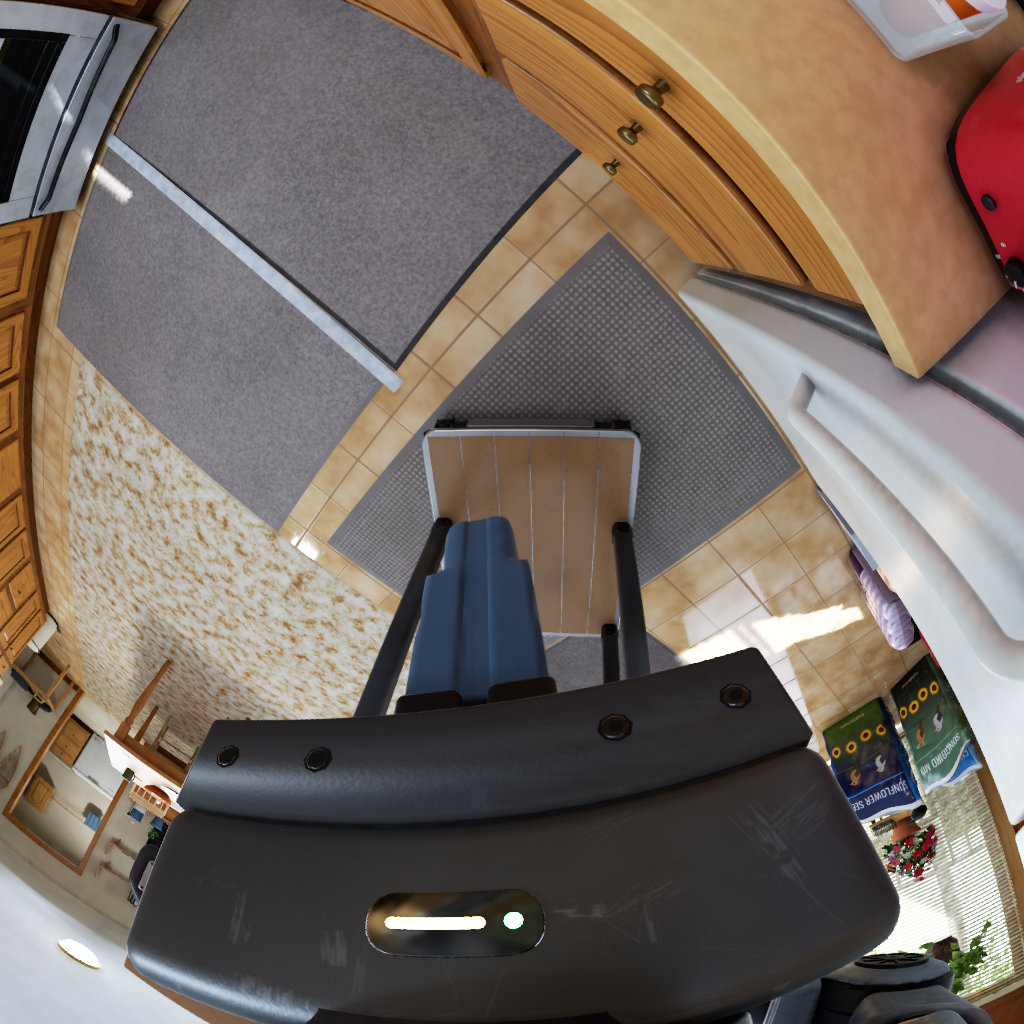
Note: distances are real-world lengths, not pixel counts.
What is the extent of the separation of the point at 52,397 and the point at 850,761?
4511 mm

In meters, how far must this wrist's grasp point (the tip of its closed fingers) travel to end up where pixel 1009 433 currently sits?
0.341

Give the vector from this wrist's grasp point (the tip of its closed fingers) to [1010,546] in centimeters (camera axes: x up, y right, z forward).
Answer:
(-0.6, 30.5, 0.5)

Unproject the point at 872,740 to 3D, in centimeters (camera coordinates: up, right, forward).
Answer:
(-121.1, 191.0, 170.2)

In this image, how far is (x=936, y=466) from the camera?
22.7 centimetres

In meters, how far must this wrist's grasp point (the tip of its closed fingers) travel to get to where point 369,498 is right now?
1.425

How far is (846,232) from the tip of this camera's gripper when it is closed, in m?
0.314

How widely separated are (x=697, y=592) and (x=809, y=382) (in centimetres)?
124.4

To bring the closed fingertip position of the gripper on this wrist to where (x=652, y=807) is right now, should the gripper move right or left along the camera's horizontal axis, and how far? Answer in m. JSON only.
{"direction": "right", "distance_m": 0.025}

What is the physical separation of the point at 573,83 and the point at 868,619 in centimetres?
212.5

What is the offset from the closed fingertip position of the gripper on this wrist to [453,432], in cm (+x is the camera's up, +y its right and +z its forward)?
(22.1, -14.3, 102.6)

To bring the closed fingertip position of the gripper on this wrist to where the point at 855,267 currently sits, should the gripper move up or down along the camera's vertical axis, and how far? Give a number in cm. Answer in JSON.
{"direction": "up", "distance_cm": 18.9}

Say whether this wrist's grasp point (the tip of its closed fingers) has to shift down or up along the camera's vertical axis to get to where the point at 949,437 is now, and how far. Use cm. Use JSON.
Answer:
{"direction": "up", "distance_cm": 6.7}

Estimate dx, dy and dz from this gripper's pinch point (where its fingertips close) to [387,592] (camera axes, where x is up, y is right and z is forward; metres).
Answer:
(-0.299, -0.477, 1.583)

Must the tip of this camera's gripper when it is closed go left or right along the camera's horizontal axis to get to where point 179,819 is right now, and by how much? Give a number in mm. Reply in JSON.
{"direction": "left", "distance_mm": 41}

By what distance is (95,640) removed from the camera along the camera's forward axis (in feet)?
8.730

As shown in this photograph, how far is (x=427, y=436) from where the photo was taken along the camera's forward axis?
1.193 meters

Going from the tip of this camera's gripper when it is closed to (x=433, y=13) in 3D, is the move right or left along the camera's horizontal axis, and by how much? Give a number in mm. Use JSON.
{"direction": "left", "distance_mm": 117}

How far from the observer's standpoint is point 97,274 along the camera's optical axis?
3.567 feet

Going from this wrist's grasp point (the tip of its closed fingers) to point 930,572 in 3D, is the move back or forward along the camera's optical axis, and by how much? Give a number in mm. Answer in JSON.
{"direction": "forward", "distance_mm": 60}
